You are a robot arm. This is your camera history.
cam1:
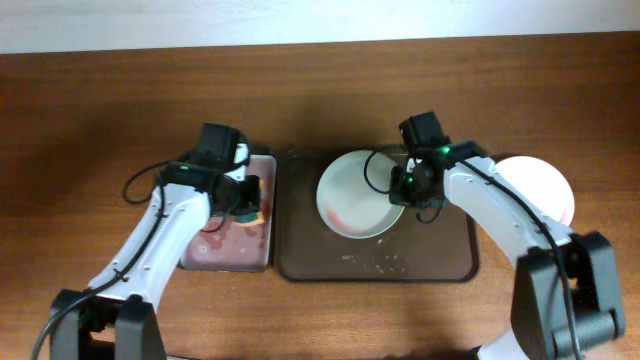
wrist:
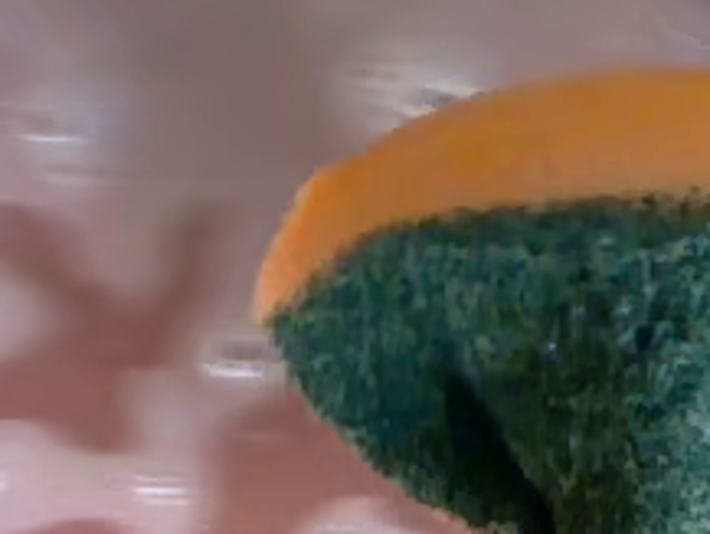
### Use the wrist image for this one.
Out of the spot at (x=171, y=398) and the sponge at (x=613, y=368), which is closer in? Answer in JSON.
{"answer": "sponge at (x=613, y=368)"}

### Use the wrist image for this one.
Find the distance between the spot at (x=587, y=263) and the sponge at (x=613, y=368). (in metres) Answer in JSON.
{"answer_m": 0.008}

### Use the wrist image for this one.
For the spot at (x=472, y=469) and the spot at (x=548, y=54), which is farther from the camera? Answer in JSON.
{"answer": "spot at (x=548, y=54)"}

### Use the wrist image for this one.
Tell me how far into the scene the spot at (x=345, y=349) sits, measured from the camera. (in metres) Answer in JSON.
{"answer_m": 0.081}

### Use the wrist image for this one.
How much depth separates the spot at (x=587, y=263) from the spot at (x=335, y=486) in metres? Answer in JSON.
{"answer_m": 0.107}

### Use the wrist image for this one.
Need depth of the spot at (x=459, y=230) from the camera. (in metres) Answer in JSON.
{"answer_m": 0.075}

